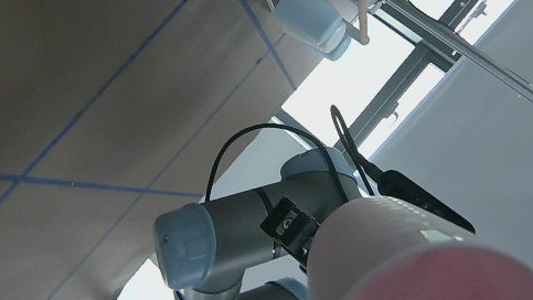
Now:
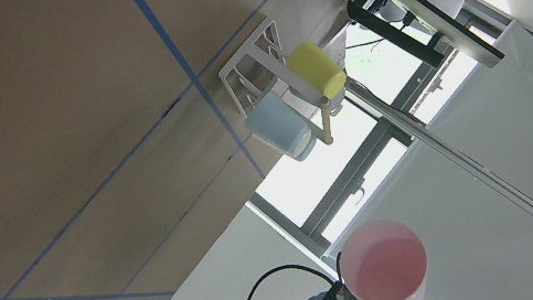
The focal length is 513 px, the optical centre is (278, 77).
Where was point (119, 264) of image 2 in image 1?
[145, 158]
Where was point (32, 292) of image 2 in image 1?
[54, 175]
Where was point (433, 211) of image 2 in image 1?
[467, 137]
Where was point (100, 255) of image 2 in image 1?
[124, 146]
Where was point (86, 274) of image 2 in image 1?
[110, 164]
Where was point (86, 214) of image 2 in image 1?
[106, 99]
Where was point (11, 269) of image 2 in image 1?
[29, 147]
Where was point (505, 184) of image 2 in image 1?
out of view
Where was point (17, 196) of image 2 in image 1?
[27, 66]
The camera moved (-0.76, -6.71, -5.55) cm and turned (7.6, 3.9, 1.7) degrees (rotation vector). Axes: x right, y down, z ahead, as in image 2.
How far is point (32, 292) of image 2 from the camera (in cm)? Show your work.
Same point in image 1: (54, 175)
Lens distortion: small
Corrected for the turn = (54, 175) rotated by (-7.6, -3.9, -1.7) degrees = (6, 260)
Parallax in y = 260 − 292 = -32 px
Pixels from centre = 260 − 77 = 183 px
Depth = (focal length × move down − pixels from centre × move ahead) ÷ parallax = (513 × (-6.71) − 183 × (-5.55)) ÷ (-32) = (-3442.23 − (-1015.65)) ÷ (-32) = -2426.58 ÷ (-32) = 75.8 cm
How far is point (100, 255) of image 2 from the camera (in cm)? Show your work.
Same point in image 1: (124, 146)
Lens distortion: small
Corrected for the turn = (124, 146) rotated by (-7.6, -3.9, -1.7) degrees = (83, 225)
Parallax in y = 225 − 255 = -30 px
Pixels from centre = 225 − 77 = 148 px
Depth = (focal length × move down − pixels from centre × move ahead) ÷ parallax = (513 × (-6.71) − 148 × (-5.55)) ÷ (-30) = (-3442.23 − (-821.4)) ÷ (-30) = -2620.83 ÷ (-30) = 87.4 cm
